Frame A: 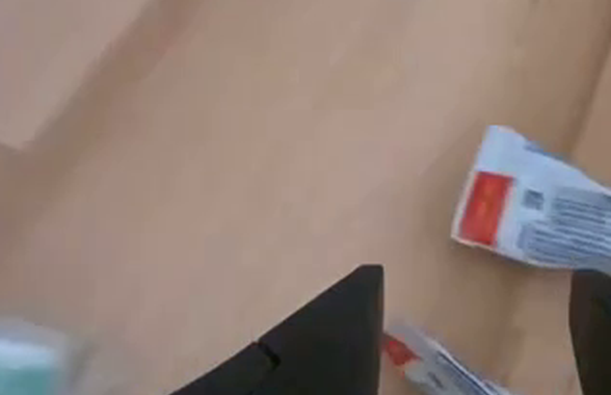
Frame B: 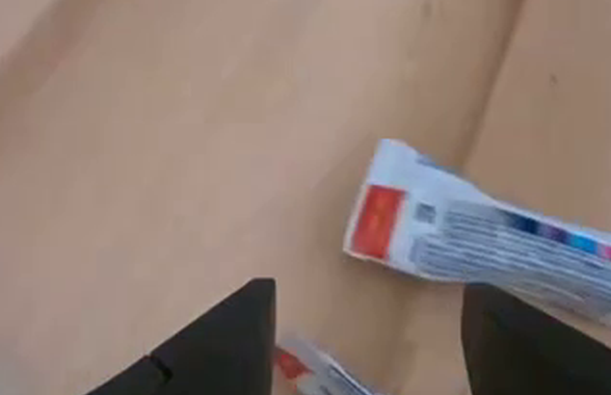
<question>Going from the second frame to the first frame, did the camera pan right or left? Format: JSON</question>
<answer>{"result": "left"}</answer>
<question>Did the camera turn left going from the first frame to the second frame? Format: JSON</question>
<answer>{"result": "no"}</answer>
